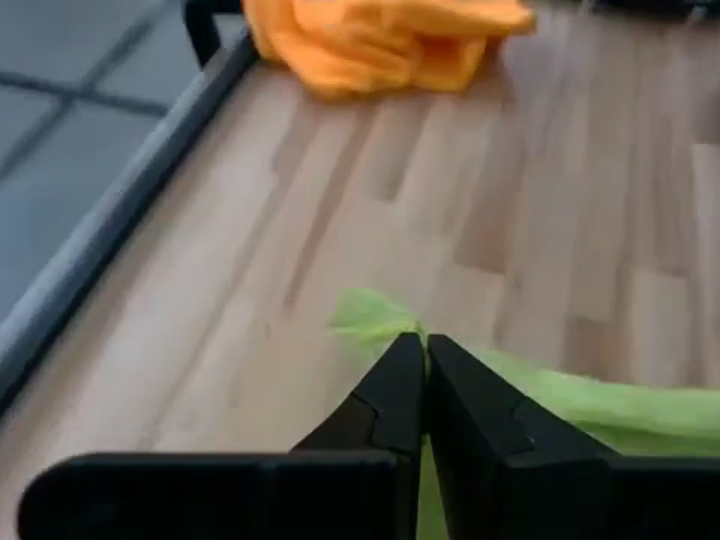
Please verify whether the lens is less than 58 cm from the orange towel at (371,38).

Yes

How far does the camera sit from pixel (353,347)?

31.2 cm

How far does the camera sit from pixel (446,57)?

43.6 cm

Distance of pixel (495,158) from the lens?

39.2 cm

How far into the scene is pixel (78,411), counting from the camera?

30.8 cm

